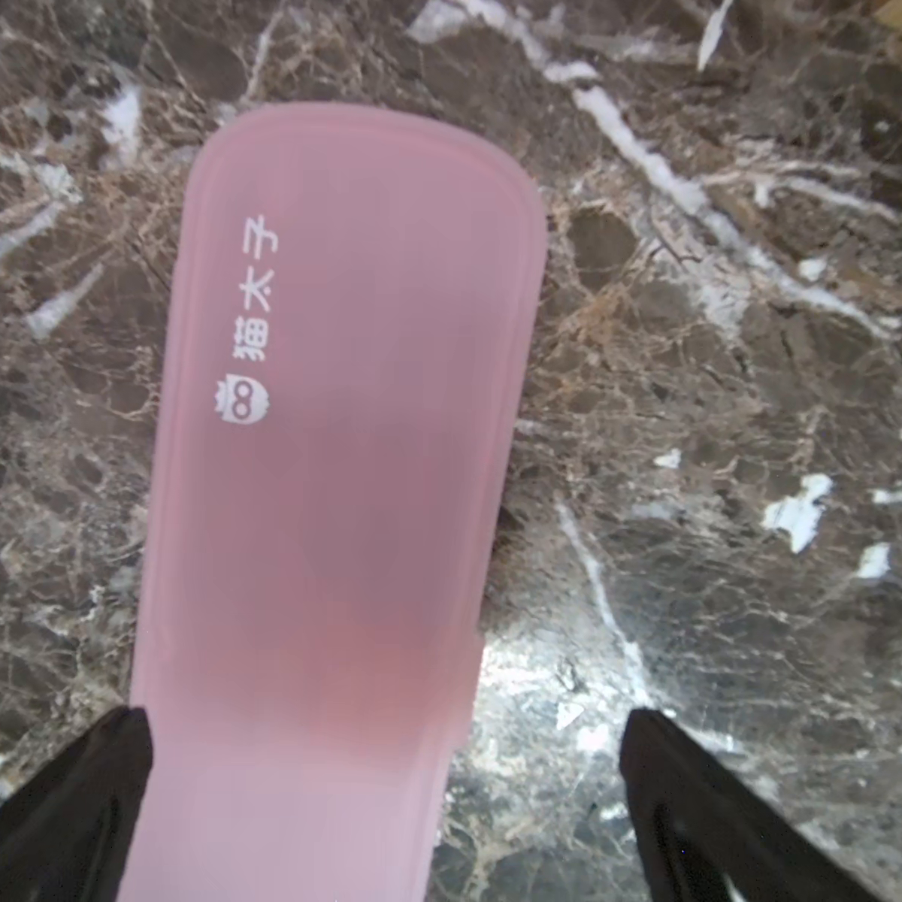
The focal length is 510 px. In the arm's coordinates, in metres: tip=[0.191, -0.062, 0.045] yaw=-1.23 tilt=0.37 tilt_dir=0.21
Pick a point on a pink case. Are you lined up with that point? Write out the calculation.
Pink case: at (366, 227)
Spot straight below the gripper: (379, 680)
Gap right in the picture: about -0.003 m
Gap up in the picture: about 0.091 m
Picture right, in the arm's axes = (cos(yaw), sin(yaw)) = (cos(-1.23), sin(-1.23)) = (0.334, -0.942)
Picture up, in the arm's axes = (-sin(yaw), cos(yaw)) = (0.942, 0.334)
Move = gap right * picture right + gap up * picture up = -0.003 * (0.334, -0.942) + 0.091 * (0.942, 0.334) = (0.085, 0.033) m
Target = tip + move = (0.191, -0.062) + (0.085, 0.033) = (0.276, -0.029) m
Length of the move = sqrt(0.085^2 + 0.033^2) = 0.091 m
Lined up (within 0.02 m)? 0.091 >= 0.02, so no
